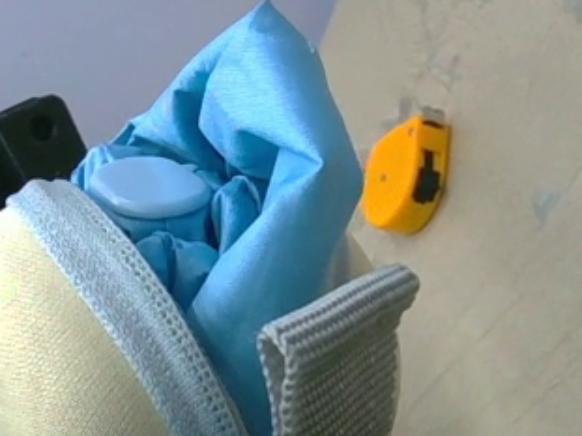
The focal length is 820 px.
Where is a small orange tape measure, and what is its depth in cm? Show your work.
Position in the image: (405, 173)
Endpoints: (398, 233), (412, 117)
Apparent size = √((412 − 398)² + (233 − 117)²) = 117 px
Physical size ≈ 6.0 cm
Depth = focal length × physical size / apparent size = 820 × 6.0 / 117 = 42.1 cm
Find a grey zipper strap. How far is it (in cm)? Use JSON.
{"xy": [328, 350], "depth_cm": 8.2}
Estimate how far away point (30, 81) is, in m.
0.662
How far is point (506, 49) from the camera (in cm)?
39.0
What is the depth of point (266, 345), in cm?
8.1
